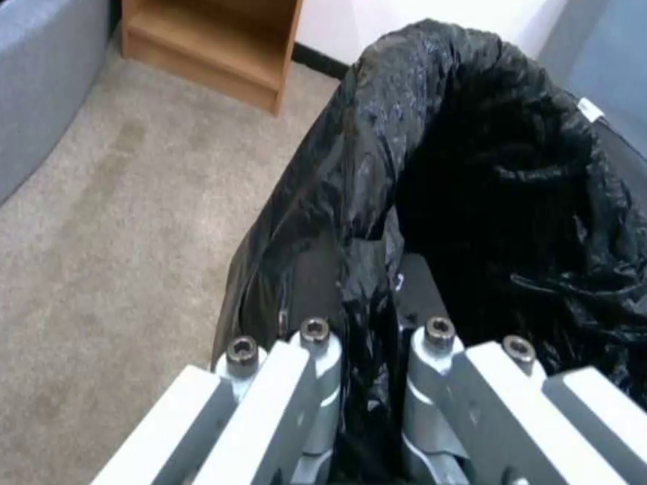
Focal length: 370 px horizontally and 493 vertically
How much farther from the viewer is pixel (x=47, y=150) than pixel (x=21, y=107), in inches?
3.3 inches
What depth would a depth sensor at the camera report for pixel (x=540, y=170), in inches?
7.7 inches
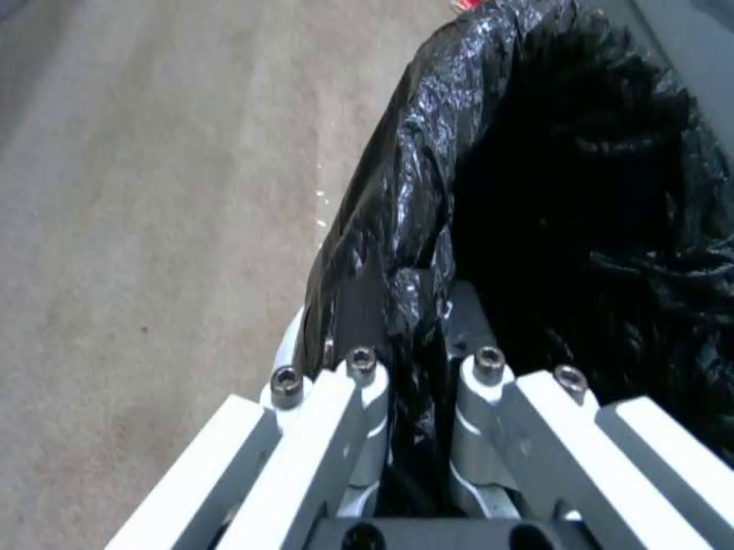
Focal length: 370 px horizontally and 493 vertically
How much farther from the viewer is pixel (x=129, y=455) than pixel (x=365, y=436), in inches?
12.4 inches
What depth would a depth sensor at the camera report for pixel (x=27, y=509), in inches?
14.2 inches
